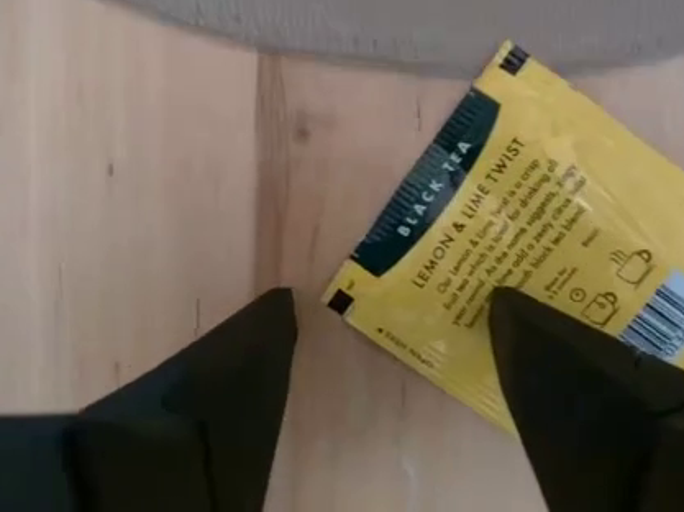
TCP delta to the sachet at (x=563, y=268) (inches; use signs: + is right and down and forward): 1.3, -0.4, 0.0
